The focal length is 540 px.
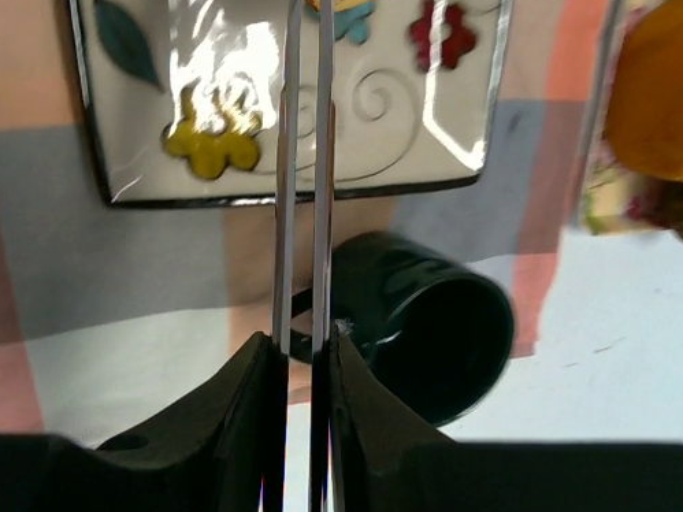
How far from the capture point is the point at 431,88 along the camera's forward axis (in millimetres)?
297

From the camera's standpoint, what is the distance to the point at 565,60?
0.339m

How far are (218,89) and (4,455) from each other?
24.1cm

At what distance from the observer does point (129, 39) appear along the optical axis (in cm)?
23.0

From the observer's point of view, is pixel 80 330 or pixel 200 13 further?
pixel 80 330

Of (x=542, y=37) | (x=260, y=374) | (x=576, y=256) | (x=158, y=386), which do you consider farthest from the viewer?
(x=576, y=256)

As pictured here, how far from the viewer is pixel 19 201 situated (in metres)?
0.240

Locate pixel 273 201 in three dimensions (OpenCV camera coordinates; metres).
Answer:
(-0.036, -0.028, 0.280)

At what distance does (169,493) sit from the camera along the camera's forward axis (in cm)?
4.4

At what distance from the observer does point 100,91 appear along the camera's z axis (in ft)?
0.755

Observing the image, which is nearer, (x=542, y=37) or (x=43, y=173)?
(x=43, y=173)

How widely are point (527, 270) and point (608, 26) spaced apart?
6.34 inches

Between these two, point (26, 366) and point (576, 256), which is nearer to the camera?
point (26, 366)

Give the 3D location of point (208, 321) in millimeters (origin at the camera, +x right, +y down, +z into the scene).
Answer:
(-74, 37, 297)

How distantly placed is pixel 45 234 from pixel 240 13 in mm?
138

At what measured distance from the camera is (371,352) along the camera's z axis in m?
0.260

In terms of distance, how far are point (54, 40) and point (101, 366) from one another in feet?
0.524

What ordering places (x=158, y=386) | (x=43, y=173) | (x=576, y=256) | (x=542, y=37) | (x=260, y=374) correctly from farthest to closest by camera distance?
(x=576, y=256) → (x=542, y=37) → (x=158, y=386) → (x=43, y=173) → (x=260, y=374)

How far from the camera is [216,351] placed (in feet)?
0.998

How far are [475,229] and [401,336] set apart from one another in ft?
0.278

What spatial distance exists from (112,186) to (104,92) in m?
0.041

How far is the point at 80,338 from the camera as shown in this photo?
270 millimetres

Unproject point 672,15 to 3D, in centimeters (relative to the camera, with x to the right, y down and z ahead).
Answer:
(20.4, -14.8, 34.3)
